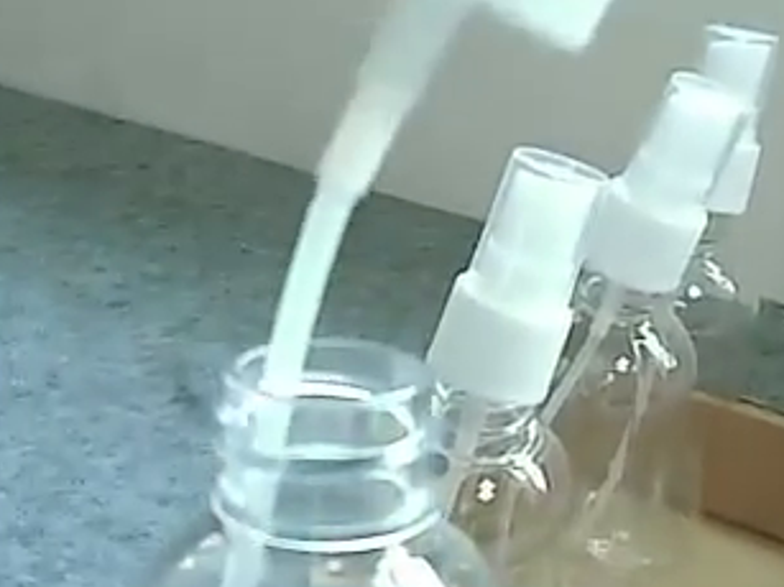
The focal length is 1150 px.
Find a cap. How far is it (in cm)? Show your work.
Location: (501, 325)
Endpoints: (480, 394), (559, 157)
Size in the image = √((559 − 480)² + (394 − 157)²) = 250 px
Real size ≈ 4.2 cm
Distance = focal length × real size / size in the image = 1150 × 4.2 / 250 = 19.3 cm
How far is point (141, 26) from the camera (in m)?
0.589
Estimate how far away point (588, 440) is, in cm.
27.0
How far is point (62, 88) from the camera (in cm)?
63.8
